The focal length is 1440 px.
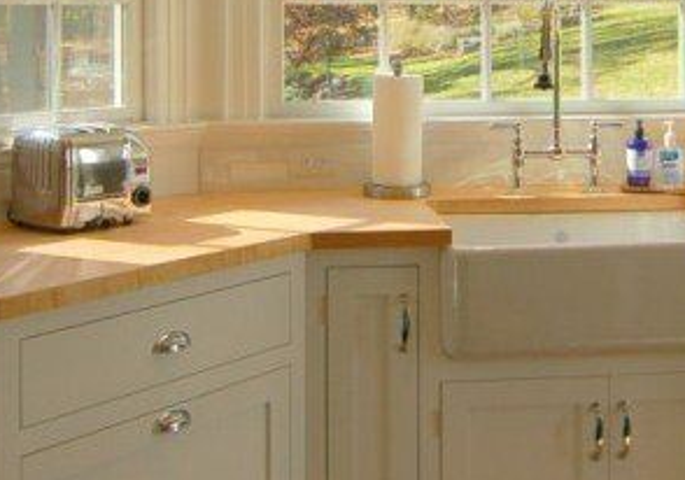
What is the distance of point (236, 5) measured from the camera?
3.58 meters

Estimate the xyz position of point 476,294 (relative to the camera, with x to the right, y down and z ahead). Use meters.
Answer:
(0.27, 0.11, 2.93)

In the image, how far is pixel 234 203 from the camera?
3.35 m

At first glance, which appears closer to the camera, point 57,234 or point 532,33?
point 57,234

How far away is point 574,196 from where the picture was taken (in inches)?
135

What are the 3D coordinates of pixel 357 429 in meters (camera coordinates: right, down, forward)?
(0.03, 0.39, 3.01)

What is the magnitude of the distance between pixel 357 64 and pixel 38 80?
0.82m

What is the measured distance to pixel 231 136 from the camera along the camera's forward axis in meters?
3.56

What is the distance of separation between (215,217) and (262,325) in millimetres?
381

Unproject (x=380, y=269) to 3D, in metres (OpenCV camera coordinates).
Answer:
(0.08, 0.06, 2.96)

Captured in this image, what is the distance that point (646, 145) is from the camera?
354cm

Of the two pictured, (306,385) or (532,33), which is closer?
(306,385)

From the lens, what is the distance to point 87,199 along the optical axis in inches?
118

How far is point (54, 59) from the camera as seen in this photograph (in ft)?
11.0

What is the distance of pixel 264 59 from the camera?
362 cm

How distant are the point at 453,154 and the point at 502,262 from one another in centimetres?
75

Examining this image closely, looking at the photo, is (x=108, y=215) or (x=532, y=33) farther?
(x=532, y=33)

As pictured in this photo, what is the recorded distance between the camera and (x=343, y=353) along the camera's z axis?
117 inches

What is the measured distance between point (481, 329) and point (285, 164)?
0.86m

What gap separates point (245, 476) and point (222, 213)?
2.05 feet

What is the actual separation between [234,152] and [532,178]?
29.6 inches
